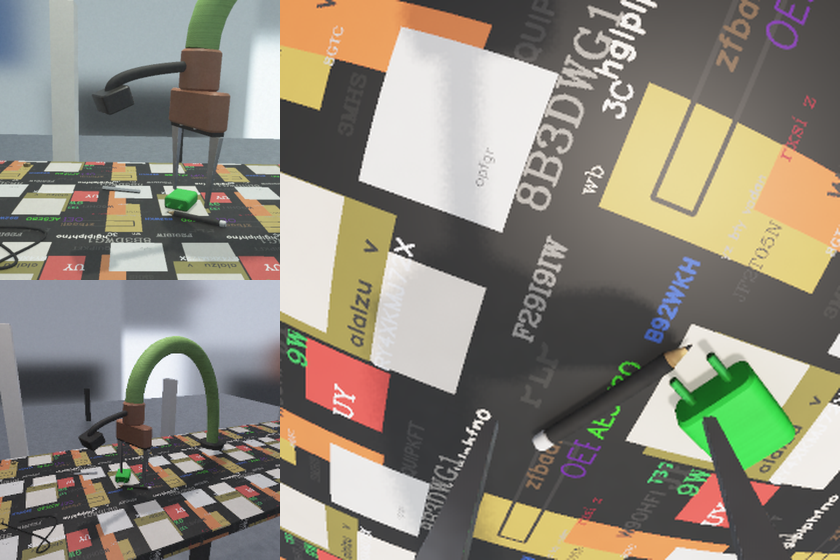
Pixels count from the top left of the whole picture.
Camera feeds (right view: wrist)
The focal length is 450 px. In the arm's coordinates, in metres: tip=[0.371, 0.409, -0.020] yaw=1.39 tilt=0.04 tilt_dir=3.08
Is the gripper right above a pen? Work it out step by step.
Pen: at (611, 398)
Spot straight below the gripper: (599, 367)
Error right in the picture ~ 0.004 m
Error up in the picture ~ -0.012 m
Picture right, in the arm's axes = (cos(yaw), sin(yaw)) = (cos(1.39), sin(1.39)) = (0.180, 0.984)
Picture up, in the arm's axes = (-sin(yaw), cos(yaw)) = (-0.984, 0.180)
Move = error right * picture right + error up * picture up = 0.004 * (0.180, 0.984) + (-0.012) * (-0.984, 0.180) = (0.013, 0.002) m
New position = tip + move = (0.371, 0.409) + (0.013, 0.002) = (0.384, 0.411) m
Distance to move = sqrt(0.013**2 + 0.002**2) = 0.013 m
Lined up (within 0.02 m)? 0.013 < 0.02, so yes
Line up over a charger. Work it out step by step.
Charger: at (734, 411)
Spot straight below the gripper: (599, 367)
Error right in the picture ~ 0.057 m
Error up in the picture ~ -0.013 m
Picture right, in the arm's axes = (cos(yaw), sin(yaw)) = (cos(1.39), sin(1.39)) = (0.180, 0.984)
Picture up, in the arm's axes = (-sin(yaw), cos(yaw)) = (-0.984, 0.180)
Move = error right * picture right + error up * picture up = 0.057 * (0.180, 0.984) + (-0.013) * (-0.984, 0.180) = (0.023, 0.054) m
New position = tip + move = (0.371, 0.409) + (0.023, 0.054) = (0.394, 0.463) m
Distance to move = sqrt(0.023**2 + 0.054**2) = 0.059 m
Lined up already (within 0.02 m)? 0.059 >= 0.02, so no
